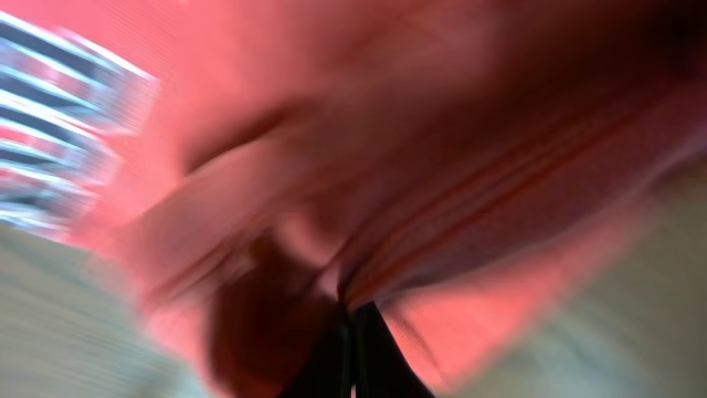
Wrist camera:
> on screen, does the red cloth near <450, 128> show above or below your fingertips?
Above.
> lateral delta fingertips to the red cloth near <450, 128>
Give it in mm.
Right 32 mm.
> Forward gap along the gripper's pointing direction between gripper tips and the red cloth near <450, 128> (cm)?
4.1 cm.
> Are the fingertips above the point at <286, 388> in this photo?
Yes.
